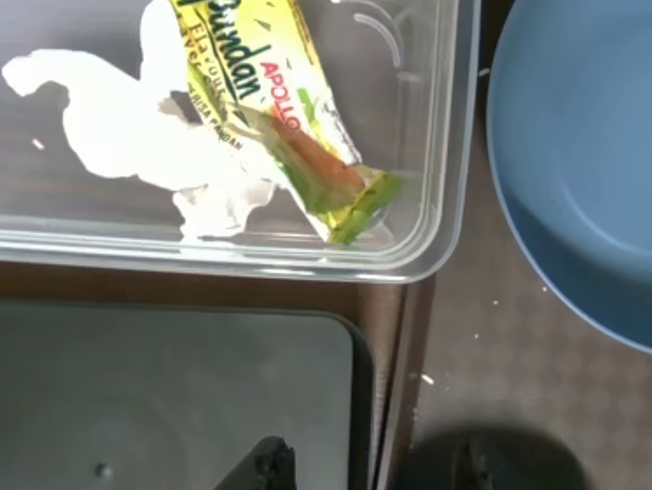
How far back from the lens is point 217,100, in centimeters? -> 22.4 cm
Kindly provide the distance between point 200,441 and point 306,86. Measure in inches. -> 7.1 in
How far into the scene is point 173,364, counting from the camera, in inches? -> 11.3 in
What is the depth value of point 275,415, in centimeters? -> 28.5 cm
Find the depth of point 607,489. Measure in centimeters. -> 27.6 cm
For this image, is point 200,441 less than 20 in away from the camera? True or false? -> true
